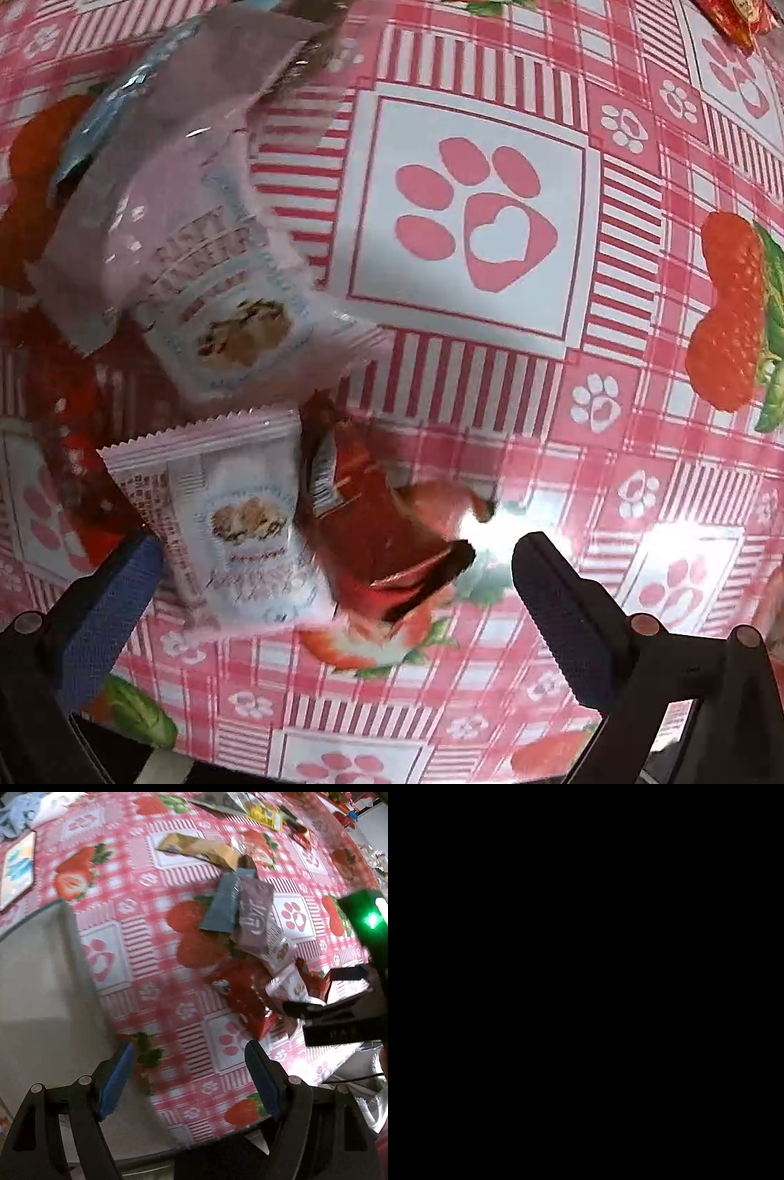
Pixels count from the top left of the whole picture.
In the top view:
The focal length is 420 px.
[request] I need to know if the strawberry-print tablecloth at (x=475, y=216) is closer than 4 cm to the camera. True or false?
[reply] false
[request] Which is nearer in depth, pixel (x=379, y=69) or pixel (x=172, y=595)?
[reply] pixel (x=379, y=69)
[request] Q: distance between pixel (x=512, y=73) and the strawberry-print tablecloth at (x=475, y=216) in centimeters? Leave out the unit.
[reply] 4.9
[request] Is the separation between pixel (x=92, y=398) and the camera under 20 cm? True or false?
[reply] true
